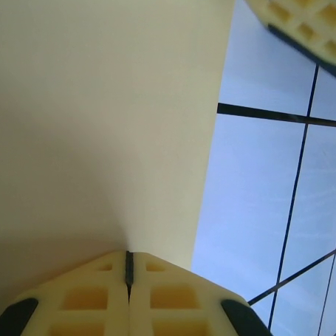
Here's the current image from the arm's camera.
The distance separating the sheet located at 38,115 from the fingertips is 6 centimeters.
